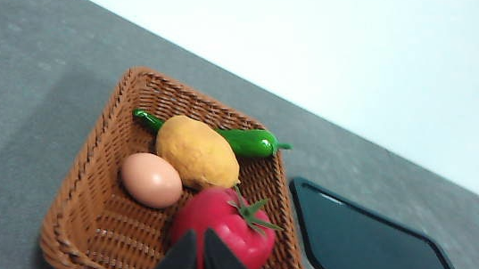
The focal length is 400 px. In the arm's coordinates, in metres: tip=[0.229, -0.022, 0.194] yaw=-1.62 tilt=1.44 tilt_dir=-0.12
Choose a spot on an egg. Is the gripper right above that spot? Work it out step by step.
Egg: at (151, 179)
Going straight down, the gripper lands: below the picture
Gap right in the picture: about 0.011 m
Gap up in the picture: about 0.197 m
Picture right, in the arm's axes = (cos(yaw), sin(yaw)) = (cos(-1.62), sin(-1.62)) = (-0.049, -0.999)
Picture up, in the arm's axes = (-sin(yaw), cos(yaw)) = (0.999, -0.049)
Move = gap right * picture right + gap up * picture up = 0.011 * (-0.049, -0.999) + 0.197 * (0.999, -0.049) = (0.196, -0.021) m
New position = tip + move = (0.229, -0.022) + (0.196, -0.021) = (0.425, -0.043) m
Length of the move = sqrt(0.196^2 + (-0.021)^2) = 0.197 m
Lined up (within 0.02 m)? 0.197 >= 0.02, so no
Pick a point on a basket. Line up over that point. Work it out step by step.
Basket: at (103, 240)
Going straight down, the gripper lands: below the picture
Gap right in the picture: about -0.007 m
Gap up in the picture: about 0.151 m
Picture right, in the arm's axes = (cos(yaw), sin(yaw)) = (cos(-1.62), sin(-1.62)) = (-0.049, -0.999)
Picture up, in the arm's axes = (-sin(yaw), cos(yaw)) = (0.999, -0.049)
Move = gap right * picture right + gap up * picture up = -0.007 * (-0.049, -0.999) + 0.151 * (0.999, -0.049) = (0.151, 0.000) m
New position = tip + move = (0.229, -0.022) + (0.151, 0.000) = (0.380, -0.022) m
Length of the move = sqrt(0.151^2 + 0.000^2) = 0.151 m
Lined up to begin with (within 0.02 m)? 0.151 >= 0.02, so no
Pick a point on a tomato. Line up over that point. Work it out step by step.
Tomato: at (220, 209)
Going straight down, the gripper lands: below the picture
Gap right in the picture: about 0.061 m
Gap up in the picture: about 0.149 m
Picture right, in the arm's axes = (cos(yaw), sin(yaw)) = (cos(-1.62), sin(-1.62)) = (-0.049, -0.999)
Picture up, in the arm's axes = (-sin(yaw), cos(yaw)) = (0.999, -0.049)
Move = gap right * picture right + gap up * picture up = 0.061 * (-0.049, -0.999) + 0.149 * (0.999, -0.049) = (0.146, -0.068) m
New position = tip + move = (0.229, -0.022) + (0.146, -0.068) = (0.375, -0.090) m
Length of the move = sqrt(0.146^2 + (-0.068)^2) = 0.161 m
Lined up to begin with (within 0.02 m)? 0.161 >= 0.02, so no
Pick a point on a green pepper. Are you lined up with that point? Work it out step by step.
Green pepper: at (248, 142)
Going straight down, the gripper lands: below the picture
Gap right in the picture: about 0.105 m
Gap up in the picture: about 0.298 m
Picture right, in the arm's axes = (cos(yaw), sin(yaw)) = (cos(-1.62), sin(-1.62)) = (-0.049, -0.999)
Picture up, in the arm's axes = (-sin(yaw), cos(yaw)) = (0.999, -0.049)
Move = gap right * picture right + gap up * picture up = 0.105 * (-0.049, -0.999) + 0.298 * (0.999, -0.049) = (0.293, -0.119) m
New position = tip + move = (0.229, -0.022) + (0.293, -0.119) = (0.522, -0.141) m
Length of the move = sqrt(0.293^2 + (-0.119)^2) = 0.316 m
Lined up (within 0.02 m)? 0.316 >= 0.02, so no
